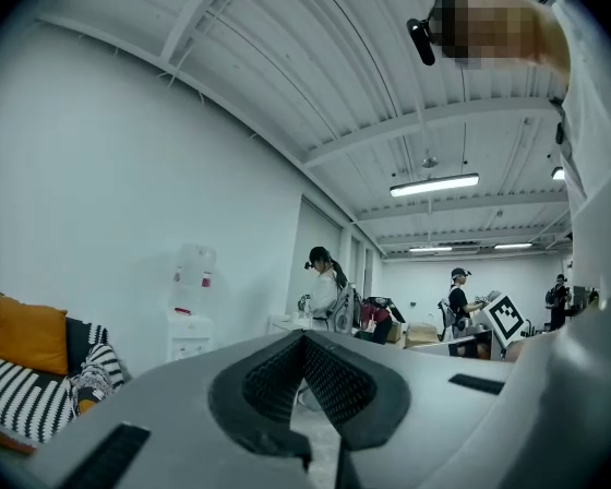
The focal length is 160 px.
depth of point (339,275):
1.5 m
point (171,262) depth:
1.0 m
sensor-to-point (205,321) distance:
0.9 m
